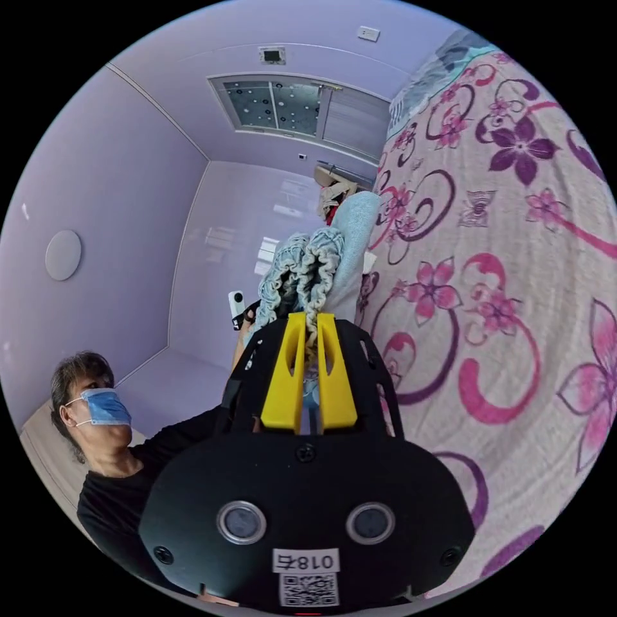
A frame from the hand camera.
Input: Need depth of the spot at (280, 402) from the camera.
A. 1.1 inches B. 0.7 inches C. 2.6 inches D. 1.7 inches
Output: C
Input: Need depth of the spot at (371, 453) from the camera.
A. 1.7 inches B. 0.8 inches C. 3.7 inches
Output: A
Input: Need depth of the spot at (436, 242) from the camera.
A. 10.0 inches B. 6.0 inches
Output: A
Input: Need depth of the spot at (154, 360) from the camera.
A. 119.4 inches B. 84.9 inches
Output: B
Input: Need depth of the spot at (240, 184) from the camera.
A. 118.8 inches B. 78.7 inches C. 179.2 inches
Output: B
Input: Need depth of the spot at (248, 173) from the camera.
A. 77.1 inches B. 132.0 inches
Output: A
